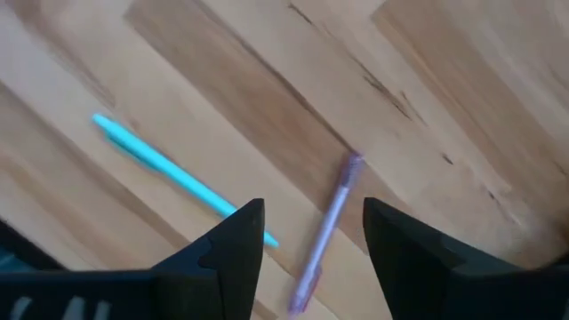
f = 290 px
Operator: In which direction, rightward or leftward from the camera, would a sideways sweep of the teal pen at (182, 180) bring it into contact with the purple pen at (324, 228)?
A. rightward B. leftward
Robot: A.
Operator: Suppose the purple pen at (324, 228) stays put and the teal pen at (182, 180) gets nudged away from it. Seen from the camera, does the teal pen at (182, 180) slide left or right?
A. left B. right
Robot: A.
